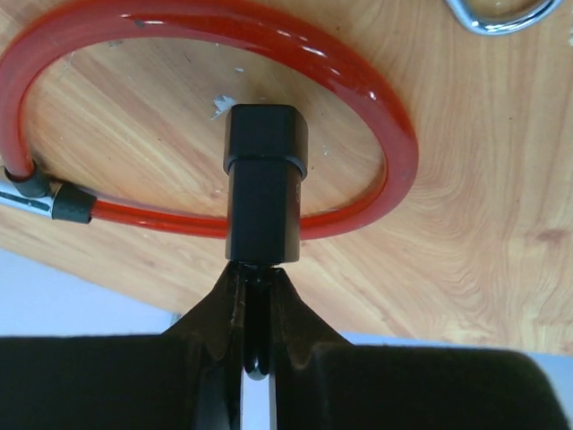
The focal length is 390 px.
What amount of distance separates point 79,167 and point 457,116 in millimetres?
200

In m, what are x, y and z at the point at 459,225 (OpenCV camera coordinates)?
(0.090, 0.005, 0.207)

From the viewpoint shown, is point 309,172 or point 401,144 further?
point 309,172

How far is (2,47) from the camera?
13.6 centimetres

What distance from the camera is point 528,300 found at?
0.30 metres

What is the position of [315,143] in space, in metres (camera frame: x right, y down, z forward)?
(0.012, -0.030, 0.162)

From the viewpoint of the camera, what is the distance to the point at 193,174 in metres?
0.20

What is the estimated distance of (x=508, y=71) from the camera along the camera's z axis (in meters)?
0.11

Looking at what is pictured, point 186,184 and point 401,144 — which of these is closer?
point 401,144

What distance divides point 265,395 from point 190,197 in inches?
19.46

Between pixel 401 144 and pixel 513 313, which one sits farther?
pixel 513 313

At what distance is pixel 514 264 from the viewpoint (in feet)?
0.80

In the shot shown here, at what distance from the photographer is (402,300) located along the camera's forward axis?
1.197 feet

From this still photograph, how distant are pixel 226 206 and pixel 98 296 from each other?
49.0cm

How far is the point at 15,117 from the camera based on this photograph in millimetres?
157

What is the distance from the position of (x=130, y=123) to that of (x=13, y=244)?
39.6 centimetres

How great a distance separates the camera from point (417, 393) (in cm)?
3.2

